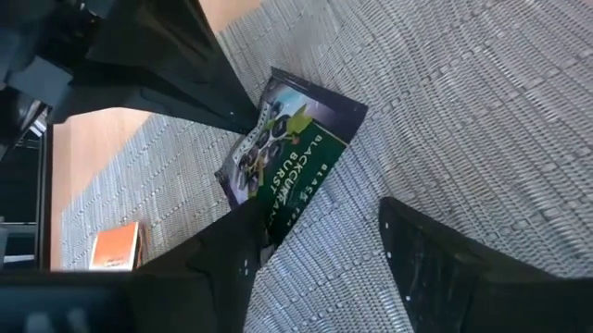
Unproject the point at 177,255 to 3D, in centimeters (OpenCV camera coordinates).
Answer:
(-2.5, 1.9, 6.4)

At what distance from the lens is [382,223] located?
4.12 inches

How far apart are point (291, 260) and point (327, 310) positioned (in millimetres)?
24

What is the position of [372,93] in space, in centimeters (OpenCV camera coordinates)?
(3.0, -2.8, 11.7)

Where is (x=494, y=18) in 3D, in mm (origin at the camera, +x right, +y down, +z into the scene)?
(65, -48, 97)

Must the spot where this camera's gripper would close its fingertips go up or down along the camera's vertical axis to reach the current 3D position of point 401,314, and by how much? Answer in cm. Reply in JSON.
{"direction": "down", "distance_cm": 3.0}

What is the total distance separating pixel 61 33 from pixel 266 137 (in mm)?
81

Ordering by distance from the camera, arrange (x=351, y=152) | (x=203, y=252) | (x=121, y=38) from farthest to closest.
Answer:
1. (x=351, y=152)
2. (x=121, y=38)
3. (x=203, y=252)

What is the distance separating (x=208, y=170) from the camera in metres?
0.16

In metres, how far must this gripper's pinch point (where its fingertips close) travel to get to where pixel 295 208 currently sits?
0.01

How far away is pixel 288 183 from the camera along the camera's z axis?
120mm

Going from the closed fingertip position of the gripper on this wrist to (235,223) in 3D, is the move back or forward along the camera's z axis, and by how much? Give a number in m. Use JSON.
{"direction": "back", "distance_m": 0.027}

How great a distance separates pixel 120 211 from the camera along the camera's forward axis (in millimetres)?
205

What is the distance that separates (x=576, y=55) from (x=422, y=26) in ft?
0.15

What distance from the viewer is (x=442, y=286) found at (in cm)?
7.0

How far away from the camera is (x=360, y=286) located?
0.346ft

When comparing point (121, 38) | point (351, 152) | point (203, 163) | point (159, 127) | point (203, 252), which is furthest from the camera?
point (159, 127)

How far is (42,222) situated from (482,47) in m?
0.35

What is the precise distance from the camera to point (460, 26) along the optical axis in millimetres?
103

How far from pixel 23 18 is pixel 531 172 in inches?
6.16

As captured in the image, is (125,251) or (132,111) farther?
(132,111)

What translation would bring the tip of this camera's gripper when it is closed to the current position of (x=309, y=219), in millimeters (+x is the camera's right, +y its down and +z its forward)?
(-5, 3, 14)

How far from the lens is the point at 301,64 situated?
0.14 m

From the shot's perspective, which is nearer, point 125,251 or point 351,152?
point 351,152

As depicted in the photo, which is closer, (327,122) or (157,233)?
(327,122)

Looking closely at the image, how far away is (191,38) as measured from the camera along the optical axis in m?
0.11

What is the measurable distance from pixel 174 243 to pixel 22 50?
10.8cm
